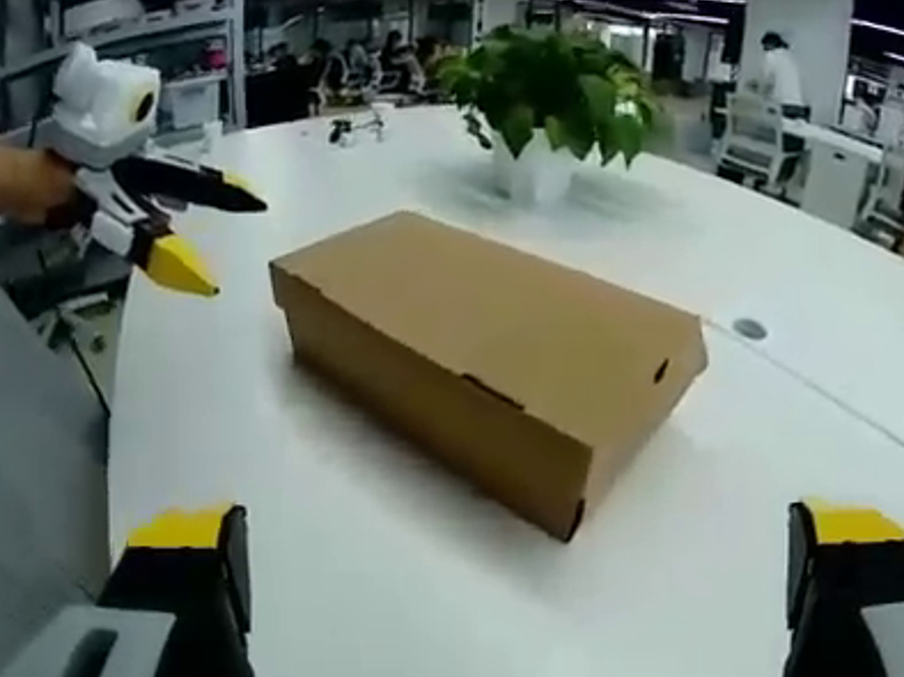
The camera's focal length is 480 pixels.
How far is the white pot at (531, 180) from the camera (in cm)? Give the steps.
Physical span: about 13.6 cm
Edges: (494, 167), (574, 167)
Apparent span = 574 - 494 = 80 px
Distance = focal length * physical span / apparent span = 480 * 13.6 / 80 = 81.6 cm
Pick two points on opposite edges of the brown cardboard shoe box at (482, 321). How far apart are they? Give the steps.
Physical span: about 16.3 cm
Edges: (404, 433), (530, 255)
Apparent span = sqrt((530 - 404)^2 + (433 - 255)^2) = 218 px
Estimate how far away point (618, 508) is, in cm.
28.4
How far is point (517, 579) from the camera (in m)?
0.24
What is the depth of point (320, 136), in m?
1.29
